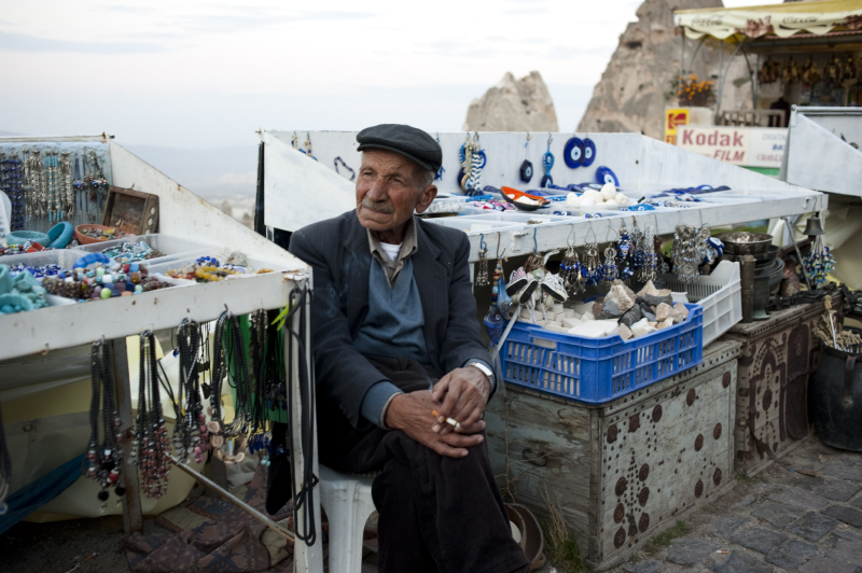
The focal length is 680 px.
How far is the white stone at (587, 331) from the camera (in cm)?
284.2
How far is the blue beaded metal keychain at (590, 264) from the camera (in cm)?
338.7
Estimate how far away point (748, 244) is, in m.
4.043
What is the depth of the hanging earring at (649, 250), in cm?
357.8
